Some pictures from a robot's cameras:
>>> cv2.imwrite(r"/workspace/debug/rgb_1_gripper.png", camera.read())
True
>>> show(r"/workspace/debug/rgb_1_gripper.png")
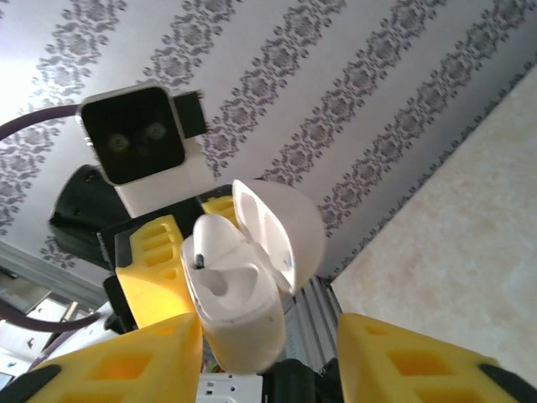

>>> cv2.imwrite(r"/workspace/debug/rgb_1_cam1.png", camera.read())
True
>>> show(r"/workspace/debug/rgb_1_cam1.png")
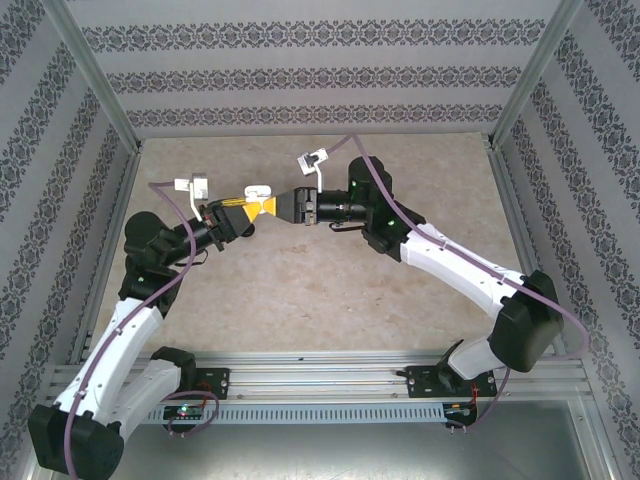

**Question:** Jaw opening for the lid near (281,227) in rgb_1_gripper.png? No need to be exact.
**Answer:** 2 centimeters.

